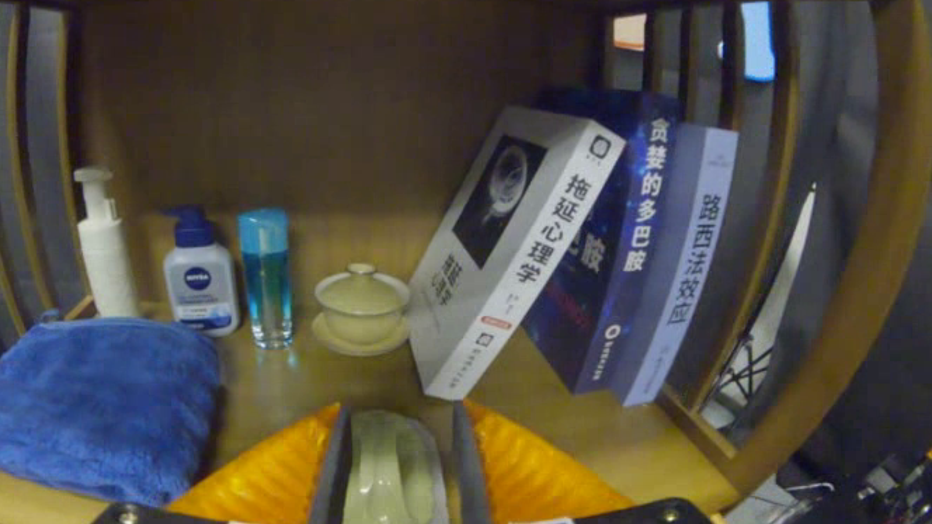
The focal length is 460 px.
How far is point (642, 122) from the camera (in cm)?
26.2
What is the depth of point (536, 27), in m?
0.402
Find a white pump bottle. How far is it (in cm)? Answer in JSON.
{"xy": [104, 246], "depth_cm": 34.5}
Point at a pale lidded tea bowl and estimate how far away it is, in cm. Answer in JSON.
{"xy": [362, 305], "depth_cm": 36.2}
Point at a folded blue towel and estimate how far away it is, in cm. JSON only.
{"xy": [94, 405], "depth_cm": 20.8}
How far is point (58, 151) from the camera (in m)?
0.339
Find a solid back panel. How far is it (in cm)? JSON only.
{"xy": [326, 103], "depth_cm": 40.4}
